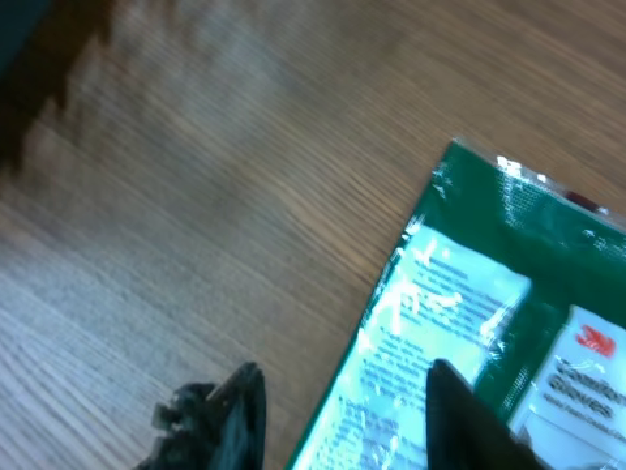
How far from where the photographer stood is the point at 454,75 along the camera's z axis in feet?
0.618

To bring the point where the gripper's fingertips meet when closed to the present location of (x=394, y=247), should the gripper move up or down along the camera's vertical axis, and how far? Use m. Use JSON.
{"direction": "up", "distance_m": 0.028}

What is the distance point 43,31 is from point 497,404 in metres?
0.269

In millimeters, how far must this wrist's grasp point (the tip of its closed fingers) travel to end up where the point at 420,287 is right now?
90

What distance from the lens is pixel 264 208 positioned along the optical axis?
0.196 metres

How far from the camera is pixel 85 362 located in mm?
204

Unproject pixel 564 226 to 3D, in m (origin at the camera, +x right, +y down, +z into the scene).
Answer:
(0.108, -0.004, 0.173)

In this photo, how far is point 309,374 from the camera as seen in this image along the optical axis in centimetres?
19.0

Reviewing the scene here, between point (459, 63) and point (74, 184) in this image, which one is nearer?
point (459, 63)

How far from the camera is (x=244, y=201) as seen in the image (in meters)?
0.198

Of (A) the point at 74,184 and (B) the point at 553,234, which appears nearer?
(B) the point at 553,234

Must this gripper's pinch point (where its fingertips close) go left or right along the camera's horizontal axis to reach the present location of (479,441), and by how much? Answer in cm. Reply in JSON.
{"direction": "right", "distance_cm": 1.9}

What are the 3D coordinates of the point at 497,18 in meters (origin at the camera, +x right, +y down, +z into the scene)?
(0.085, -0.100, 0.187)

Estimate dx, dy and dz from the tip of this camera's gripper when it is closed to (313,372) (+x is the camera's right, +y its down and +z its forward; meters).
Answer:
(-0.007, 0.028, 0.095)

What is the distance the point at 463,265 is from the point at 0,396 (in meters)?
0.221

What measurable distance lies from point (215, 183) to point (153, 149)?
0.112 feet

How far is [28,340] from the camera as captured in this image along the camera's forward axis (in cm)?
20.9

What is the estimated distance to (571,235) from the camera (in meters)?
0.172

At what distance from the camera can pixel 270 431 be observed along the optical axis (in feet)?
0.628

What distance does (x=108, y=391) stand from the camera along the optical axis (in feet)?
0.664

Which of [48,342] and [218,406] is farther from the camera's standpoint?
[48,342]

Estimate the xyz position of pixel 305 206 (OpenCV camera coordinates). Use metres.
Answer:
(-0.003, -0.013, 0.194)

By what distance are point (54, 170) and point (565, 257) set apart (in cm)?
23.6

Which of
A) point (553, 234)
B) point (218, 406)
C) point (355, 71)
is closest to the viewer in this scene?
point (218, 406)

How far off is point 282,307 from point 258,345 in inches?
0.79

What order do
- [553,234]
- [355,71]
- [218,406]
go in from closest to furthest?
1. [218,406]
2. [553,234]
3. [355,71]

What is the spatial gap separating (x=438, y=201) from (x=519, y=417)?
0.312ft
